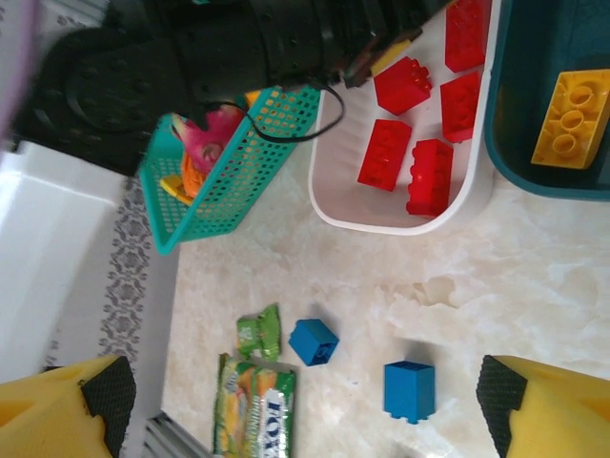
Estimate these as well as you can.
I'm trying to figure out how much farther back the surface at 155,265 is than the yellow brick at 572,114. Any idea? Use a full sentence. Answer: With the yellow brick at 572,114 set to zero depth, the surface at 155,265 sits at 0.481 m.
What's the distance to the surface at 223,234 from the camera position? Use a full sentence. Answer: In camera coordinates, the surface at 223,234 has a depth of 0.564 m.
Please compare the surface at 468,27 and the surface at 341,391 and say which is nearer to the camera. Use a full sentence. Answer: From the camera's viewpoint, the closer of the surface at 468,27 and the surface at 341,391 is the surface at 468,27.
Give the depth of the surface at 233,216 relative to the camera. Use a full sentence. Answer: The scene depth at the surface at 233,216 is 0.535 m.
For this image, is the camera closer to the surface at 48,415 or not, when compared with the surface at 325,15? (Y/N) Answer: Y
